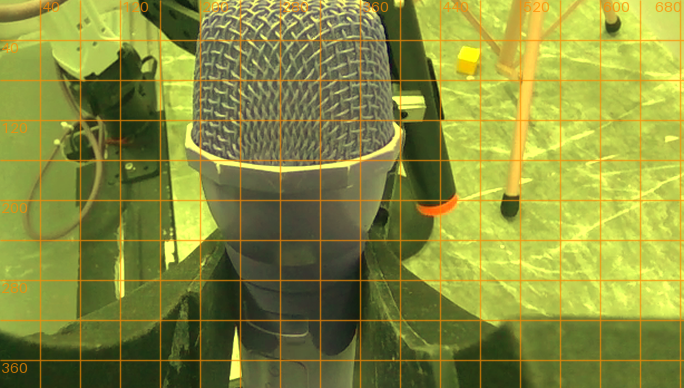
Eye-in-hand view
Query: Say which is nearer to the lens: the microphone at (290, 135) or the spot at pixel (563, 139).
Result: The microphone at (290, 135).
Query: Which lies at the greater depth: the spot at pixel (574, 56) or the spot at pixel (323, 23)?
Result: The spot at pixel (574, 56).
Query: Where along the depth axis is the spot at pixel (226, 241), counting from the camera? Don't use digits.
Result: Eleven centimetres.
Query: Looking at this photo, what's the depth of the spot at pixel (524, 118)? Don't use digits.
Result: Fifty-one centimetres.
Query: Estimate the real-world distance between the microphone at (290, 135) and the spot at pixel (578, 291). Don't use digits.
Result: Fifty centimetres.
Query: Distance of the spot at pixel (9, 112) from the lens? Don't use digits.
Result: Seventy-two centimetres.
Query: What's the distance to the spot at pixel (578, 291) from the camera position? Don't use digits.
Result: Fifty-one centimetres.
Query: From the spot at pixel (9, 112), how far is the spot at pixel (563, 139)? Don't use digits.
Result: Eighty centimetres.
